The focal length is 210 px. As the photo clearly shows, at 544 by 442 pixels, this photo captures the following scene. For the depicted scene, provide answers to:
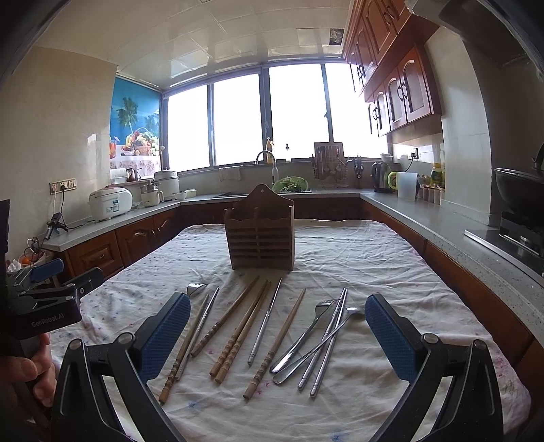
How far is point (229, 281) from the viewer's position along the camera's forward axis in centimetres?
41.2

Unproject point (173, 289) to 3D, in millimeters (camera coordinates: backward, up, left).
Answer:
(-384, -116, 211)

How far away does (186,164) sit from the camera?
232.0 centimetres

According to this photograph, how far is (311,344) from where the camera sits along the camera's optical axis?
241mm

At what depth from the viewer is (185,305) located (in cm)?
10.1

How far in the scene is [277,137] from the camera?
2070mm

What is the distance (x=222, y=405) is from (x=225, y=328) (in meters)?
0.131

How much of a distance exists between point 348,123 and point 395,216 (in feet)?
5.328

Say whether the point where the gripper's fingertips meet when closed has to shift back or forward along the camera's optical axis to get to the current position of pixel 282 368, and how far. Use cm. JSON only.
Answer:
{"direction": "forward", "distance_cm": 7.6}

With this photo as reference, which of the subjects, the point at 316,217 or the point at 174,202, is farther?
the point at 174,202

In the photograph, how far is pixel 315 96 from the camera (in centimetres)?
188.5

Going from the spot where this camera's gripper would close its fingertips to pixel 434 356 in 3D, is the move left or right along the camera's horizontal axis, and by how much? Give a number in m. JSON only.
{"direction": "right", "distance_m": 0.056}

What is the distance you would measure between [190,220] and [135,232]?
0.560 metres

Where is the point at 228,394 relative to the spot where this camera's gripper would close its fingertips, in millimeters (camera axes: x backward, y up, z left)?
(-40, -133, 52)

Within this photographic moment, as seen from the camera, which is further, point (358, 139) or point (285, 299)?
point (358, 139)

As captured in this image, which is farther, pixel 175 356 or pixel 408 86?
pixel 408 86

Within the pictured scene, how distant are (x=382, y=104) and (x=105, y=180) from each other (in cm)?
240.6

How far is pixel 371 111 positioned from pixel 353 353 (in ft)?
6.819

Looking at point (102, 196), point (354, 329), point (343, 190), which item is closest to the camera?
point (354, 329)

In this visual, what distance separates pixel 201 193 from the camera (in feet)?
7.098

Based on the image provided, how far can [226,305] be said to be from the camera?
0.336 metres

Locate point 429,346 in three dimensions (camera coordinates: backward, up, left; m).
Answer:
(-0.055, -0.043, -0.059)

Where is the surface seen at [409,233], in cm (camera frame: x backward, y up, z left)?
(-62.7, 0.0, -46.2)

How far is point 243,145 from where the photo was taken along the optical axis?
216.7cm

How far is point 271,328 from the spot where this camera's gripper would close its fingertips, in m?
0.179

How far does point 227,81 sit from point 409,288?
8.748ft

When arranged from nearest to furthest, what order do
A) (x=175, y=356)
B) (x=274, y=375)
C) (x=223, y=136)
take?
(x=274, y=375) → (x=175, y=356) → (x=223, y=136)
